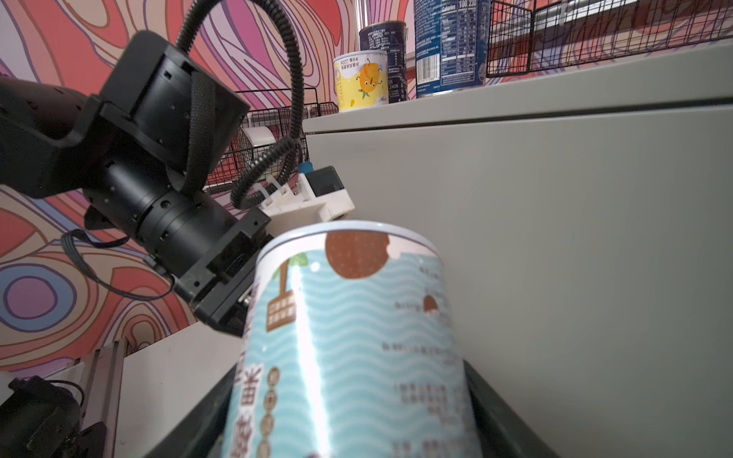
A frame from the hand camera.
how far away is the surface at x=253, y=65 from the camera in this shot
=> approx. 588 mm
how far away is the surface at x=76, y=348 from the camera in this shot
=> approx. 501 mm
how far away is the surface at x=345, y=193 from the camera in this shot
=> approx. 225 mm
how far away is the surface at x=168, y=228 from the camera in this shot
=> approx. 168 mm
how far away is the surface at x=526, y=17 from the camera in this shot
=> approx. 430 mm
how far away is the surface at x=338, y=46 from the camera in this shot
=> approx. 706 mm
